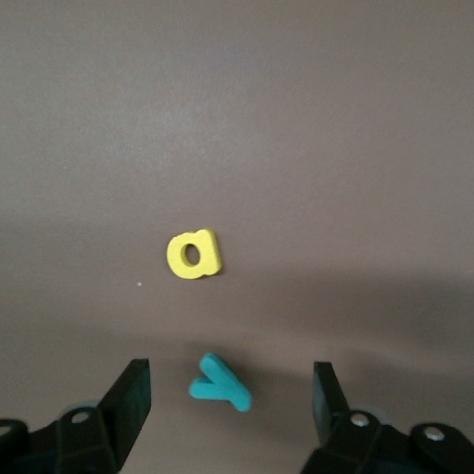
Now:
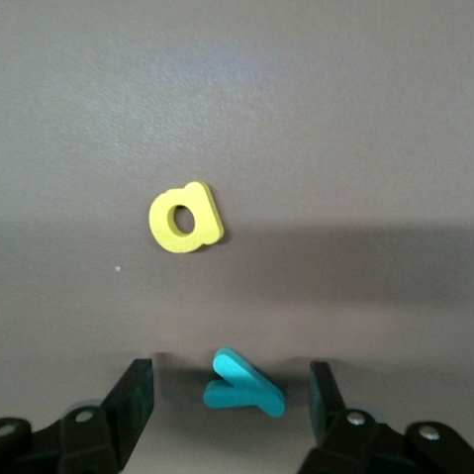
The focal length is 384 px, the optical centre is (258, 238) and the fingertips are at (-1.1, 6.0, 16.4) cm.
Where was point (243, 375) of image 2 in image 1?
[222, 376]
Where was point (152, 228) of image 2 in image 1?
[169, 258]
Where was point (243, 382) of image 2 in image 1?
[221, 381]
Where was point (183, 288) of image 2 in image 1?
[185, 304]
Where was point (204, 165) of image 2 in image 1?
[212, 217]
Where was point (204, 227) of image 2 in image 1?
[206, 262]
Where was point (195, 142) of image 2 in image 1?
[207, 200]
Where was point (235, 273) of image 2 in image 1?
[225, 298]
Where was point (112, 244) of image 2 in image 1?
[136, 266]
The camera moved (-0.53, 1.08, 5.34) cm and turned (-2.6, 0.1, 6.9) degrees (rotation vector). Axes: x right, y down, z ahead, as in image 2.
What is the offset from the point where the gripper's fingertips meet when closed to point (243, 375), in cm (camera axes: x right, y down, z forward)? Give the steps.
Same point in image 1: (222, 376)
Lens distortion: small
Without the rotation = (222, 376) rotated by (2.6, -0.1, -6.9) degrees = (237, 360)
Disparity in y = 360 - 375 = -15 px
Pixels from centre = 360 - 238 = 122 px
Depth = (focal length * move down - pixels from centre * move ahead) / disparity = (384 * 1.08 - 122 * 5.34) / (-15) = (414.72 - 651.48) / (-15) = -236.76 / (-15) = 15.8 cm
Right of the camera = (x - centre x) * depth / focal length = (243 - 258) * 15.8 / 384 = -0.6 cm
Down from the camera = (y - centre y) * depth / focal length = (375 - 238) * 15.8 / 384 = 5.6 cm
From the fingertips = (right, down, depth) - fingertips = (-0.6, 5.6, 15.8) - (-1.1, 6.0, 16.4) = (0.5, -0.4, -0.6) cm
Between the fingers? yes
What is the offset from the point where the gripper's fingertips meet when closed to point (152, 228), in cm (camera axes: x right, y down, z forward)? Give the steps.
Same point in image 1: (169, 258)
Lens distortion: small
Without the rotation = (169, 258) rotated by (2.6, -0.1, -6.9) degrees = (170, 251)
Disparity in y = 251 - 228 = 23 px
Pixels from centre = 251 - 238 = 13 px
Depth = (focal length * move down - pixels from centre * move ahead) / disparity = (384 * 1.08 - 13 * 5.34) / 23 = (414.72 - 69.42) / 23 = 345.3 / 23 = 15.0 cm
Right of the camera = (x - centre x) * depth / focal length = (152 - 258) * 15.0 / 384 = -4.1 cm
Down from the camera = (y - centre y) * depth / focal length = (228 - 238) * 15.0 / 384 = -0.4 cm
From the fingertips = (right, down, depth) - fingertips = (-4.1, -0.4, 15.0) - (-1.1, 6.0, 16.4) = (-3.0, -6.4, -1.4) cm
Between the fingers? no
